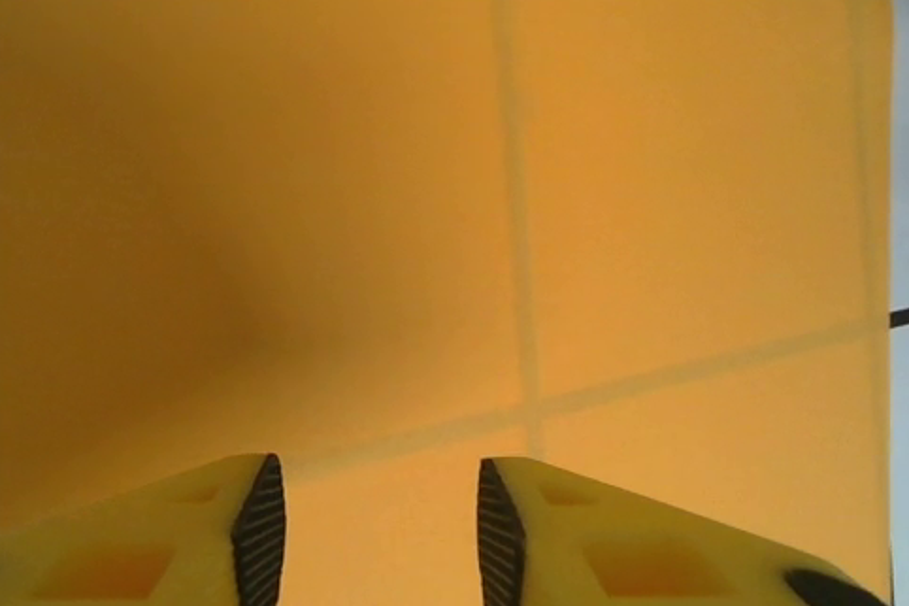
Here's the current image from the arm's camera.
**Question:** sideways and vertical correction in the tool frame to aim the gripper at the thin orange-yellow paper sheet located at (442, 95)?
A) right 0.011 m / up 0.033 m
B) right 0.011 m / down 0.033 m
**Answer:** A) right 0.011 m / up 0.033 m

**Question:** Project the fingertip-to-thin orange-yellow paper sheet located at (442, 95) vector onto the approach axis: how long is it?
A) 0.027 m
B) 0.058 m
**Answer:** B) 0.058 m

